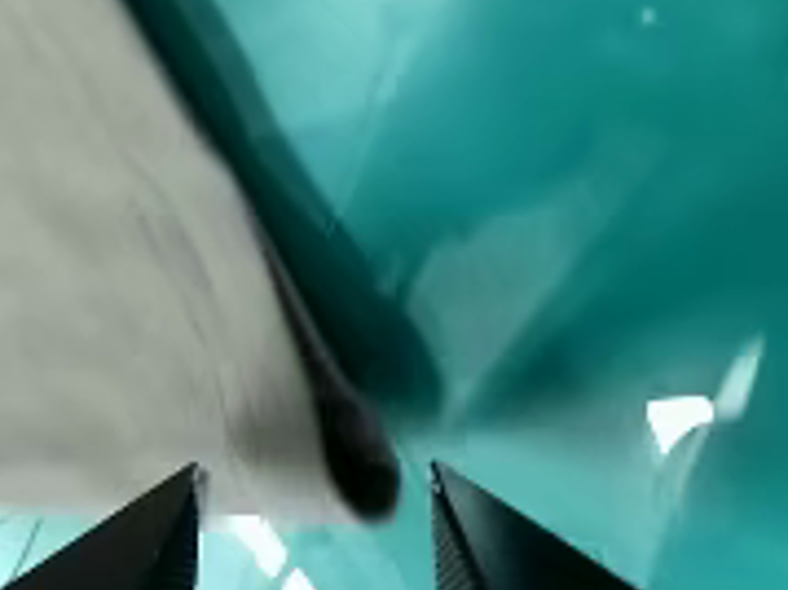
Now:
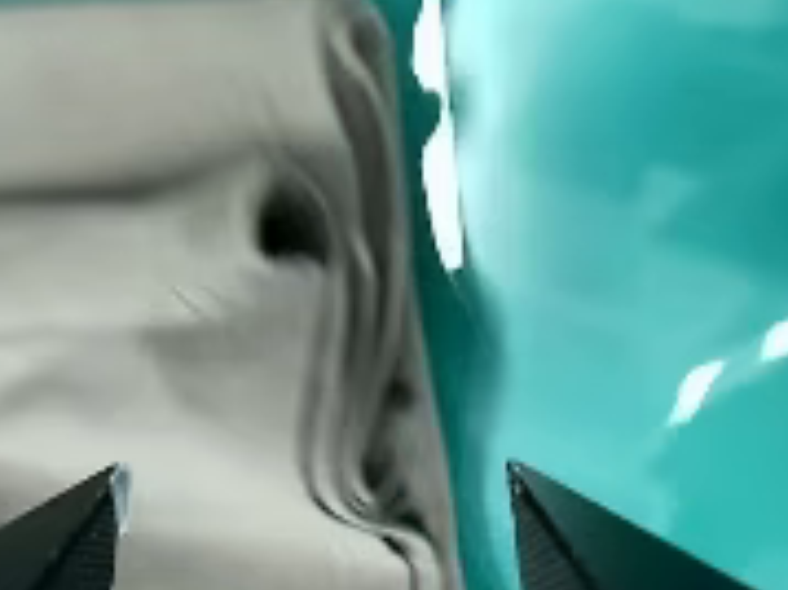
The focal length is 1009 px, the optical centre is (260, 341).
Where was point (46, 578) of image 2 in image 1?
on the gripper
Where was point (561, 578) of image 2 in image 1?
on the gripper
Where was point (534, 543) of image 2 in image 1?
on the gripper
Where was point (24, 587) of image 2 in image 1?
on the gripper
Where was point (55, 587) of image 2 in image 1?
on the gripper
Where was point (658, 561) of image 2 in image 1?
on the gripper
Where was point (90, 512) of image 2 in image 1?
on the gripper
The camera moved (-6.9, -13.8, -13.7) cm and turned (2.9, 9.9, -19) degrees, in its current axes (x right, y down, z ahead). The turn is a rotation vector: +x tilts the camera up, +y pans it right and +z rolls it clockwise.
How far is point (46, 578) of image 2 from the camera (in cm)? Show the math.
Match in image 1: it moves with the camera, so can't triangulate
Estimated depth: about 12.8 cm
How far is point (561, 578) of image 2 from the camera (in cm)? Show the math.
Match in image 1: it moves with the camera, so can't triangulate
Estimated depth: about 14.7 cm
